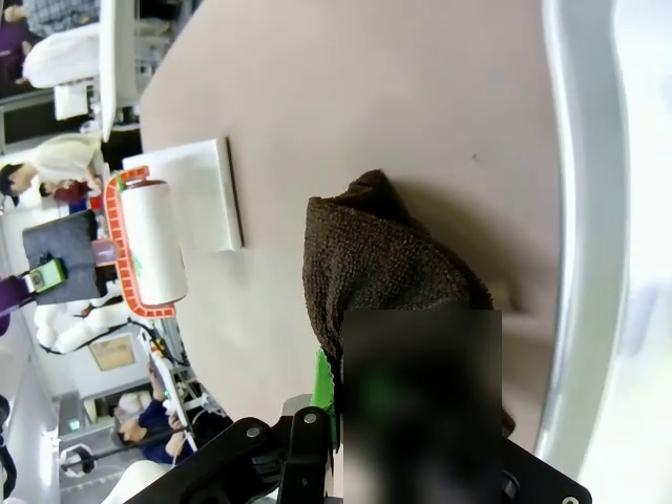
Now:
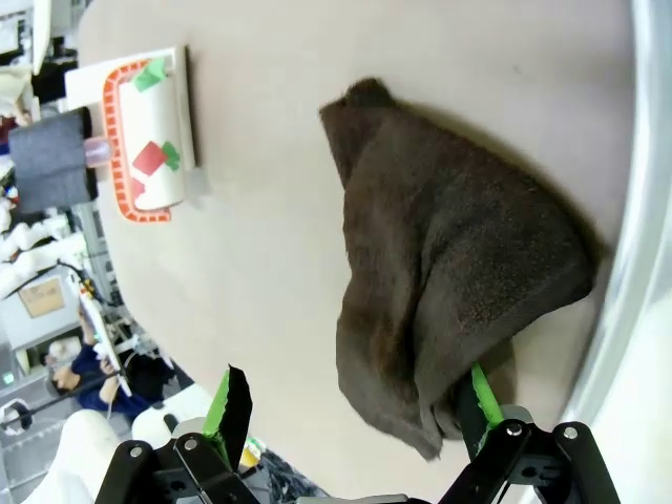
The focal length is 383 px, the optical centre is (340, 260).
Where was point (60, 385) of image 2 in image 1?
[126, 438]
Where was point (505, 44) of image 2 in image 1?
[465, 135]
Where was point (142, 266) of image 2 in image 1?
[204, 330]
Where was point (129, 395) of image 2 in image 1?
[195, 450]
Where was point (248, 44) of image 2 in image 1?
[274, 140]
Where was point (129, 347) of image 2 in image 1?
[198, 404]
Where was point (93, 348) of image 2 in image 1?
[163, 403]
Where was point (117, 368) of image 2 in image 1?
[184, 424]
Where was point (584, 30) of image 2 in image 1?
[530, 110]
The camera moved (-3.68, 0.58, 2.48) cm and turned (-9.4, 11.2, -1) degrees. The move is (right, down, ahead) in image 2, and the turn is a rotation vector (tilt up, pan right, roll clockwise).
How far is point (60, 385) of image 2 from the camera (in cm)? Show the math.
In image 1: (126, 438)
Lens distortion: too large to triangulate
Depth by eye ≈ 196.3 cm
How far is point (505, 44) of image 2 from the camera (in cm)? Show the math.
In image 1: (465, 135)
Lens distortion: too large to triangulate
Depth by eye ≈ 11.5 cm
